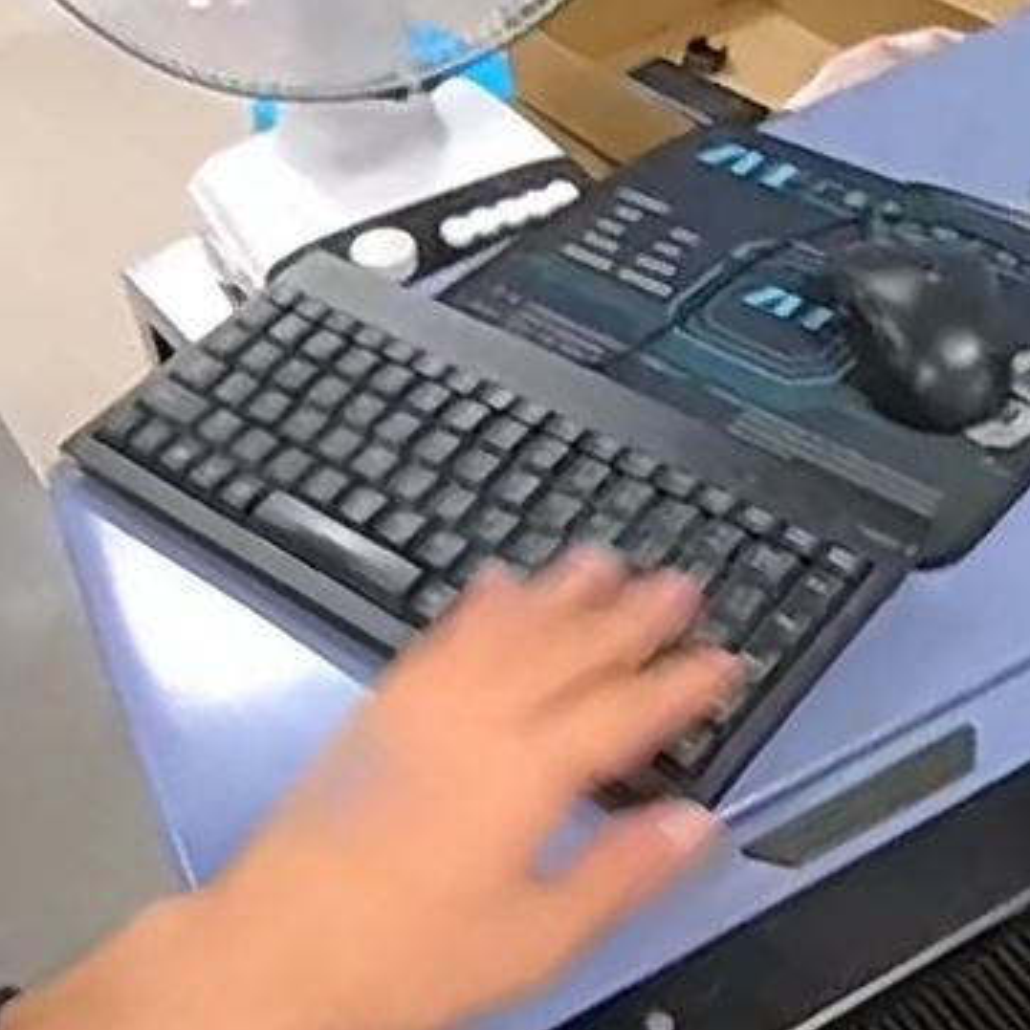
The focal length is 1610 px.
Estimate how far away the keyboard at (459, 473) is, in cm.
58.5
